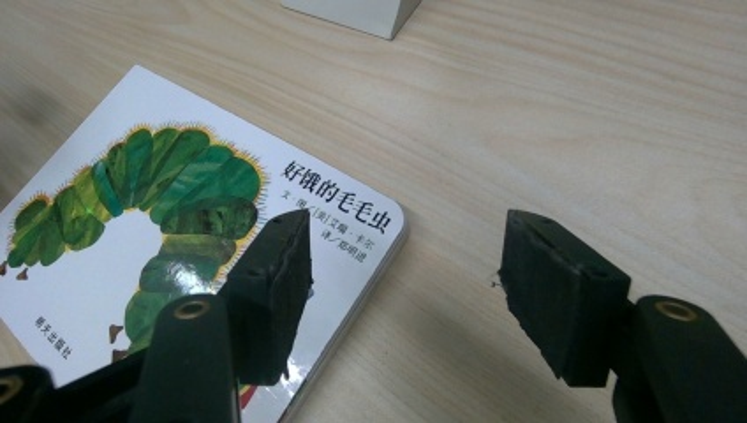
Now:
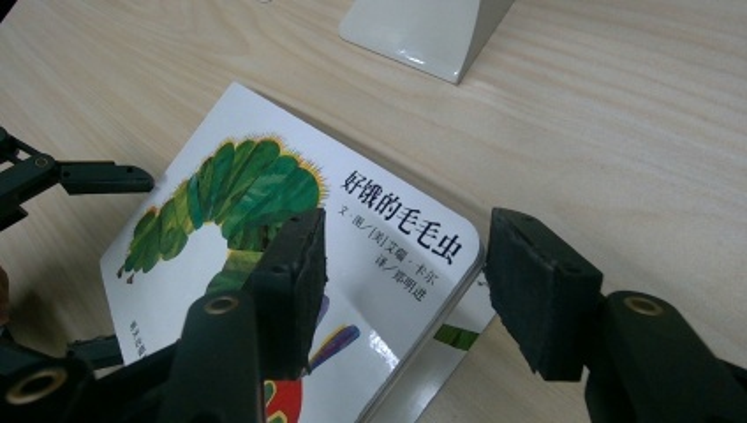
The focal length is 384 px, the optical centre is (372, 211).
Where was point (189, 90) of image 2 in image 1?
[123, 57]
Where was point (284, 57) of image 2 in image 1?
[224, 24]
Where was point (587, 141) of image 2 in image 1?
[512, 82]
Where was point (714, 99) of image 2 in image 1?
[618, 43]
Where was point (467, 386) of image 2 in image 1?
[400, 320]
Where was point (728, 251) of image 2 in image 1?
[641, 167]
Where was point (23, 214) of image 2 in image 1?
moved
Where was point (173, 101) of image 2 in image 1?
[104, 68]
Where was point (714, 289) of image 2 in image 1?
[632, 202]
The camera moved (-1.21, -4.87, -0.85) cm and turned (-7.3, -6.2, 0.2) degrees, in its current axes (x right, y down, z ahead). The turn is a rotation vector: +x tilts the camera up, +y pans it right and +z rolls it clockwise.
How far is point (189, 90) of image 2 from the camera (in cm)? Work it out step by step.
Match in image 1: (123, 57)
Lens distortion: small
Corrected for the turn = (123, 57) rotated by (7.3, 6.2, -0.2) degrees = (165, 10)
Disparity in y = 10 - 90 = -80 px
Pixels from centre = 10 - 211 = -201 px
Depth = (focal length · move down - pixels from centre · move ahead) / disparity = (384 · (-4.87) - (-201) · (-0.85)) / (-80) = (-1870.08 - 170.85) / (-80) = -2040.93 / (-80) = 25.5 cm
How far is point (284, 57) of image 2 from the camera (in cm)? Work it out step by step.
Match in image 1: (224, 24)
Lens distortion: small
Corrected for the turn = (224, 24) rotated by (7.3, 6.2, -0.2) degrees = (260, -32)
Disparity in y = -32 - 57 = -89 px
Pixels from centre = -32 - 211 = -243 px
Depth = (focal length · move down - pixels from centre · move ahead) / disparity = (384 · (-4.87) - (-243) · (-0.85)) / (-89) = (-1870.08 - 206.55) / (-89) = -2076.63 / (-89) = 23.3 cm
